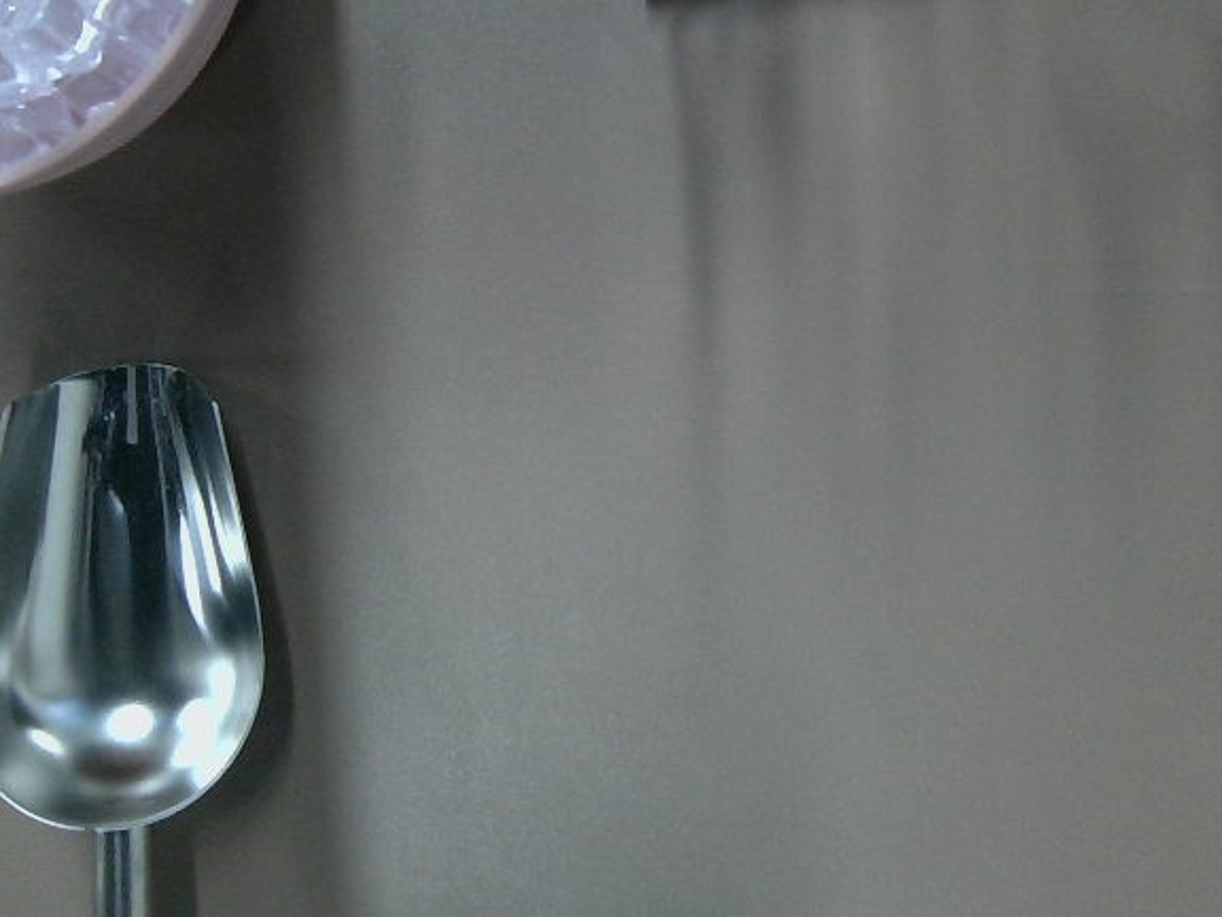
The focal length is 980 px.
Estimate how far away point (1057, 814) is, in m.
0.372
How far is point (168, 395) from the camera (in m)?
0.333
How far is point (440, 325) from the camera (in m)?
0.346
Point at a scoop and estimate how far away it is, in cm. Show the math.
Position in the image: (111, 652)
Opposite edges: (82, 828), (164, 366)
Size in pixels = √((164 - 82)² + (828 - 366)²) = 469 px
Physical size ≈ 15.0 cm
Depth = focal length × physical size / size in pixels = 980 × 15.0 / 469 = 31.3 cm
